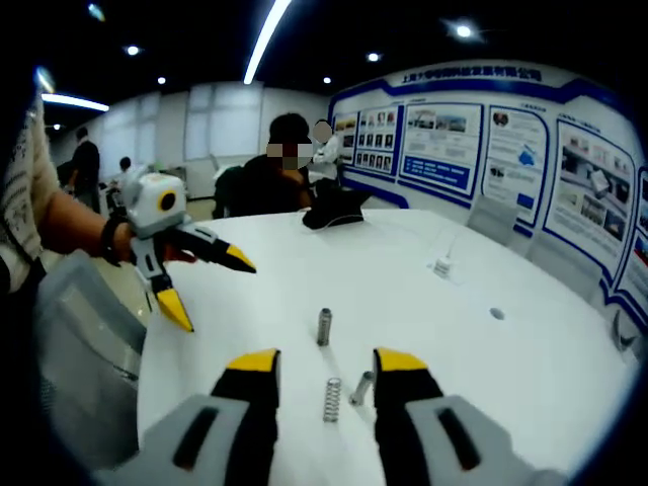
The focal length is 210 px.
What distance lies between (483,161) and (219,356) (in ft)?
7.86

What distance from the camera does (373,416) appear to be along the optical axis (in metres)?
0.17

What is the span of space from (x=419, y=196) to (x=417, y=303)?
8.207 feet

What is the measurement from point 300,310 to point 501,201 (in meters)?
2.13

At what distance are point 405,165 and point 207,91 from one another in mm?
4098

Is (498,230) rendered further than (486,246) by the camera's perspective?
Yes

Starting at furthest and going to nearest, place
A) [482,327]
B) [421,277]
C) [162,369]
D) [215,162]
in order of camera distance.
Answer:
[215,162] → [421,277] → [482,327] → [162,369]

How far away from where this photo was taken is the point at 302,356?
0.24m

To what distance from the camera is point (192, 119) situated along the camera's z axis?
10.001 feet

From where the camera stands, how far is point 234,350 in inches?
9.06

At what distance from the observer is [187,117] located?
9.769 ft

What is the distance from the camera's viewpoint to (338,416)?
0.553 ft

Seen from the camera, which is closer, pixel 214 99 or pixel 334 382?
pixel 334 382

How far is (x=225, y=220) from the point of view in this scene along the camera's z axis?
0.67m

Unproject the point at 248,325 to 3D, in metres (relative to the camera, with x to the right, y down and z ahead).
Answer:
(-0.112, 0.105, 0.274)

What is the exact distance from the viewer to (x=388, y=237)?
640 mm

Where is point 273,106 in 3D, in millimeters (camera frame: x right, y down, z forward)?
(-1145, -3056, 3671)

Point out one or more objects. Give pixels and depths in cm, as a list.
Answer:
- loose spring (331,398): 18.7 cm
- pin (361,387): 16.6 cm
